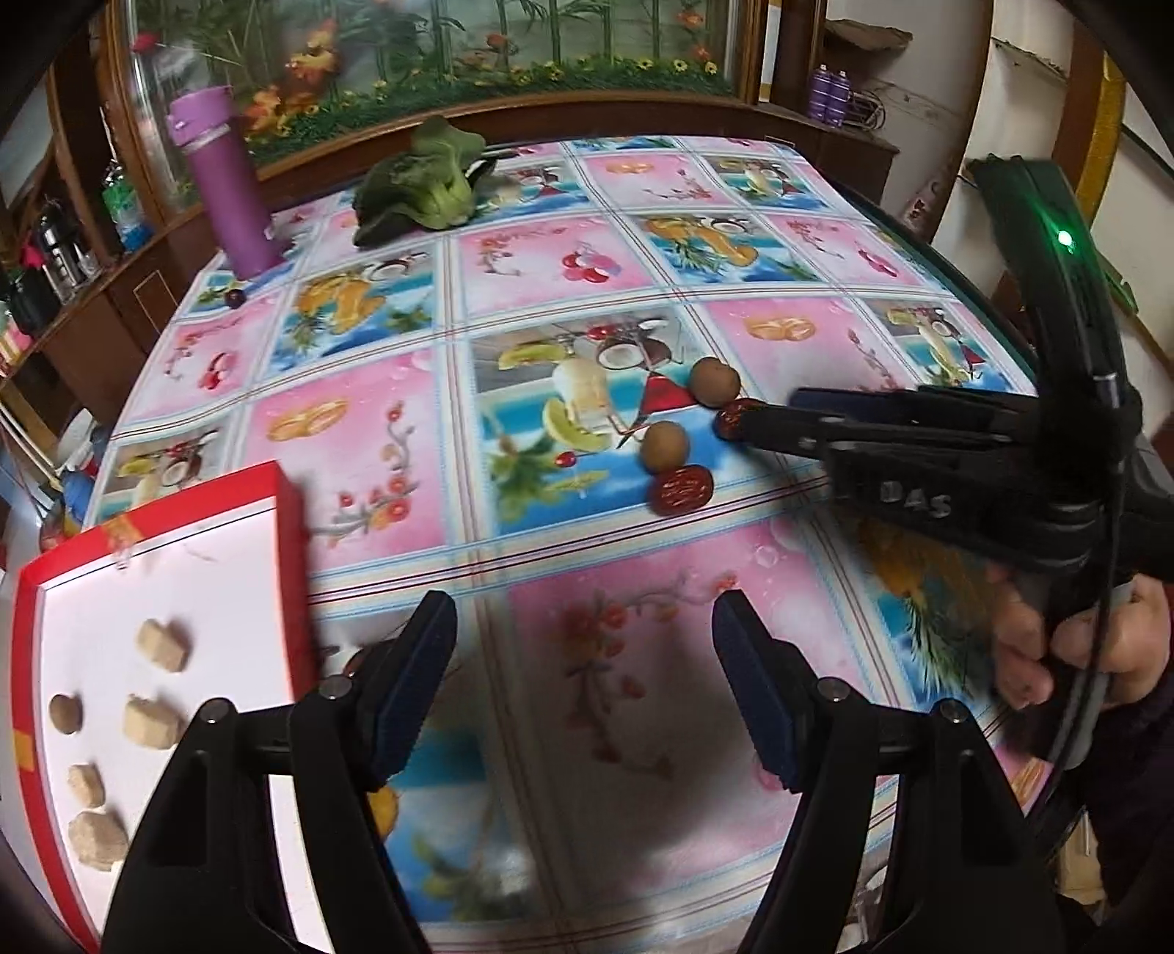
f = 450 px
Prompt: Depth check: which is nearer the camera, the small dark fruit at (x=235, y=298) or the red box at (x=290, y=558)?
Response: Should be the red box.

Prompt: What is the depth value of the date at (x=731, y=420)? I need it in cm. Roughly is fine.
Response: The camera is 20 cm from the date at (x=731, y=420).

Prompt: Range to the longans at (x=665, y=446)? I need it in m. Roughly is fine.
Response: About 0.18 m.

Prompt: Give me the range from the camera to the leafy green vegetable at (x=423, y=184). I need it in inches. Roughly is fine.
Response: Approximately 11 in.

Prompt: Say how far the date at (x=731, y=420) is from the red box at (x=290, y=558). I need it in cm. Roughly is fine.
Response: I'd say 20 cm.

